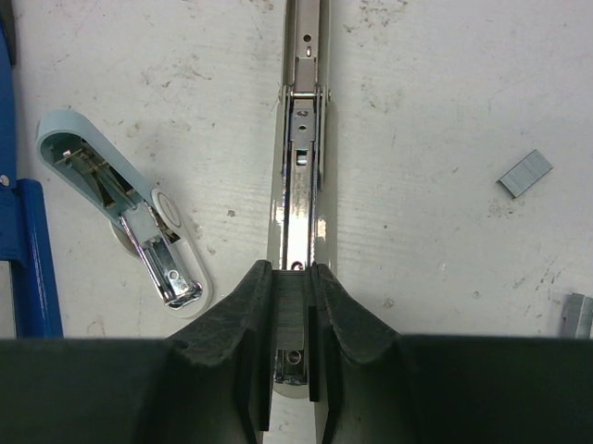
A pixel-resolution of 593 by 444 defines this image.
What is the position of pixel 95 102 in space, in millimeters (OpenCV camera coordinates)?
(-118, -70, 235)

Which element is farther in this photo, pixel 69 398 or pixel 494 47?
pixel 494 47

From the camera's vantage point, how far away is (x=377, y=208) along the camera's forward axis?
21.0 cm

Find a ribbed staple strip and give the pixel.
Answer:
(289,310)

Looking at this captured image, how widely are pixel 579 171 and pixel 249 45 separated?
0.190m

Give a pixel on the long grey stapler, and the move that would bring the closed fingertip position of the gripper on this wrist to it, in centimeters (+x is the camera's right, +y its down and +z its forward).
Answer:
[302,138], offset (0.5, -5.7, 4.0)

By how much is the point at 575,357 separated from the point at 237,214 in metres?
0.193

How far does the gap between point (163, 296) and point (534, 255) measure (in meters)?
0.186

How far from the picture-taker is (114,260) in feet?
0.722

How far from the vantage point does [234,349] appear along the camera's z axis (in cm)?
6.7

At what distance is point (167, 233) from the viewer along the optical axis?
0.665 ft

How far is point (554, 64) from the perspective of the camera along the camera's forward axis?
8.36 inches

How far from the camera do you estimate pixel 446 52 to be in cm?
21.9

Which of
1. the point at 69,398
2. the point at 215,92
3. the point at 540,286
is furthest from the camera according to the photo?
the point at 215,92

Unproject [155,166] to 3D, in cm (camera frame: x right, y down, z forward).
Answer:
(-7.9, -3.1, 22.5)

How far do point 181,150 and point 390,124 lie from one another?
11.6 cm

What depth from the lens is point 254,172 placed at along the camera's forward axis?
0.720 feet

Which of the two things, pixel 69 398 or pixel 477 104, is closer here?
pixel 69 398

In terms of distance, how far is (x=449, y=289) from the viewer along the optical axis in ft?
0.660
